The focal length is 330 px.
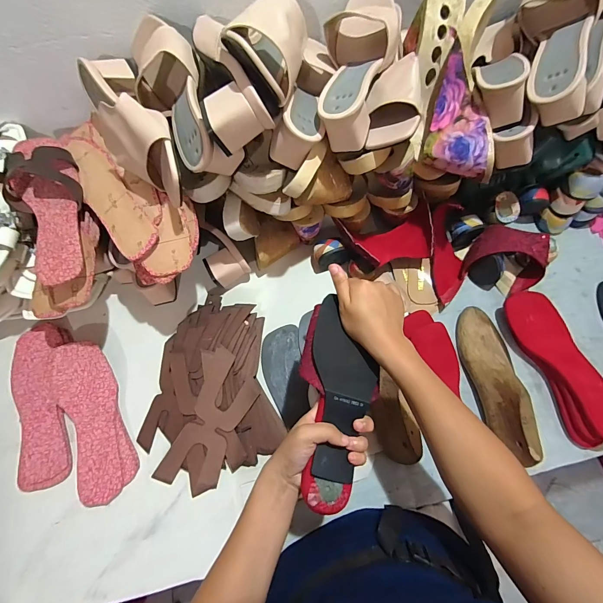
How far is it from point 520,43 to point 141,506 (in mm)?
854

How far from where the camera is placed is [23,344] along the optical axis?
0.547m

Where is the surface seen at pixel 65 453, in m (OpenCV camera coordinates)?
(-0.355, 0.229, 0.489)

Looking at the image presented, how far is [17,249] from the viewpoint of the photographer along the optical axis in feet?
1.570

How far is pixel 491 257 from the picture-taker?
556 millimetres

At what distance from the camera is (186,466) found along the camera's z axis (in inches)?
18.99

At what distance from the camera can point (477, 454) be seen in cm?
30.9

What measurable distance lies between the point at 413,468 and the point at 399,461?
0.036 meters

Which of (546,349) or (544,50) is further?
(546,349)

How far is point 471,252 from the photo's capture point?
1.942ft

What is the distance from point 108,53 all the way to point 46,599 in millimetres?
747

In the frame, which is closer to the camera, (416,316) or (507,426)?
(507,426)

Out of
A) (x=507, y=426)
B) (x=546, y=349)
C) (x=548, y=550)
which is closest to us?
(x=548, y=550)

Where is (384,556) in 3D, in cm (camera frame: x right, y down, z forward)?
(8.8, 27.1, 34.5)

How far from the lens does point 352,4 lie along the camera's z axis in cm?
46.2

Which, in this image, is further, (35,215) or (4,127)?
(4,127)

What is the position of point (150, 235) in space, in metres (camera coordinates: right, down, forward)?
(-0.197, -0.086, 0.425)

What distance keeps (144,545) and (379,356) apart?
16.89 inches

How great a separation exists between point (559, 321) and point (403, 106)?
43.6 cm

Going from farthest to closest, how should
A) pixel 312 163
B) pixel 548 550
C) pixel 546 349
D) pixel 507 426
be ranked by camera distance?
pixel 546 349, pixel 507 426, pixel 312 163, pixel 548 550

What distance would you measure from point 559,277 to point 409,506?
48.5 centimetres

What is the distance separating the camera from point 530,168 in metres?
0.586

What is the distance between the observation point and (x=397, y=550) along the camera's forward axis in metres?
0.353
